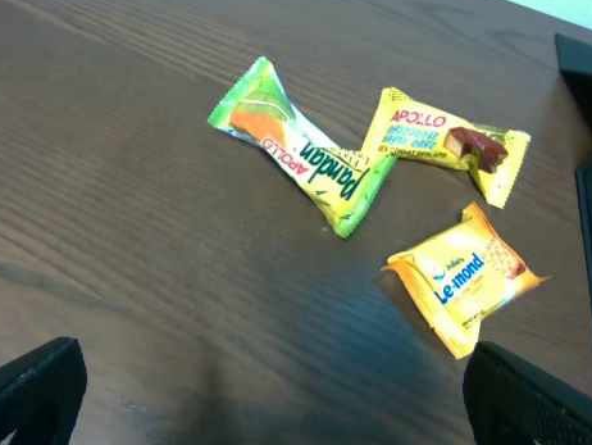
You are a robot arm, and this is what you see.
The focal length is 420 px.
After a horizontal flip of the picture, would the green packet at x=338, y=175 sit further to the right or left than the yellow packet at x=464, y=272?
Right.

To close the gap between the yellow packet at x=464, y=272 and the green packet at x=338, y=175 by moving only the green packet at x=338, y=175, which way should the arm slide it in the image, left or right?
Right.

